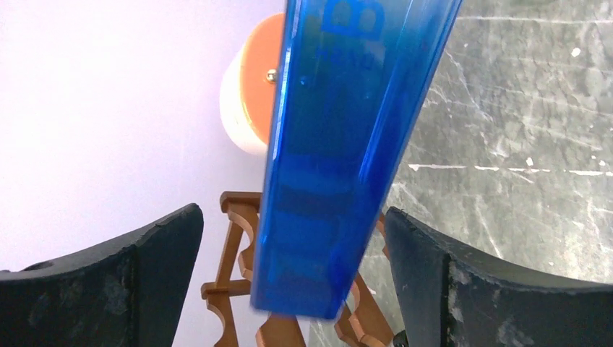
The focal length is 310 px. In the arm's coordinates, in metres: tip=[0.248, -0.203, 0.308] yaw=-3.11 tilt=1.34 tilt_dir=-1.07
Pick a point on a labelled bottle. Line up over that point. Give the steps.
Labelled bottle: at (363, 46)
Going straight down, the gripper lands at: (314, 212)
Offset right in the picture ≈ 0.053 m
Offset up in the picture ≈ 0.058 m
Picture right, in the arm's axes = (cos(yaw), sin(yaw)) = (cos(-3.11), sin(-3.11)) = (-1.000, -0.032)
Picture up, in the arm's axes = (-sin(yaw), cos(yaw)) = (0.032, -1.000)
Move = offset right × picture right + offset up × picture up = 0.053 × (-1.000, -0.032) + 0.058 × (0.032, -1.000) = (-0.051, -0.060) m
New position = tip + move = (0.248, -0.203) + (-0.051, -0.060) = (0.197, -0.263) m
Length of the move = √((-0.051)² + (-0.060)²) = 0.079 m
Lined up before moving (within 0.02 m)? 0.079 ≥ 0.02, so no
